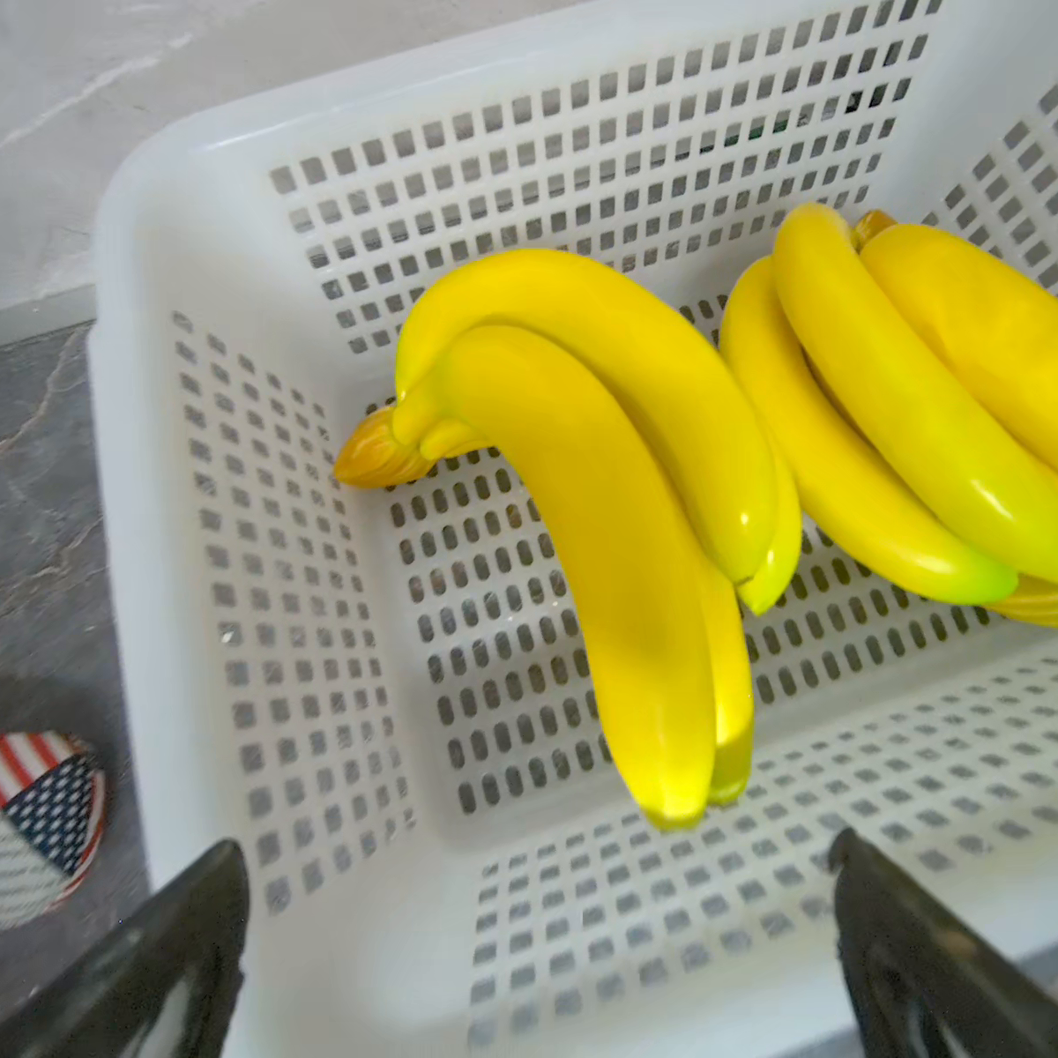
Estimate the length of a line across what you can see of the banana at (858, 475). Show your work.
Actual span ≈ 12.6 cm
Endpoints: (725, 305), (959, 604)
Apparent span = √((959 − 725)² + (604 − 305)²) = 380 px
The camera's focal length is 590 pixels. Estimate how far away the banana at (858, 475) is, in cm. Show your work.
Depth = focal length × actual span ÷ apparent span = 590 × 12.6 ÷ 380 = 19.6 cm
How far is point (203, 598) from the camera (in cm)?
15.6
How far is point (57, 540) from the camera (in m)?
0.26
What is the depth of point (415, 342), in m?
0.21
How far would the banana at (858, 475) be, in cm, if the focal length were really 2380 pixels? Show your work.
Depth = focal length × actual span ÷ apparent span = 2380 × 12.6 ÷ 380 = 78.9 cm
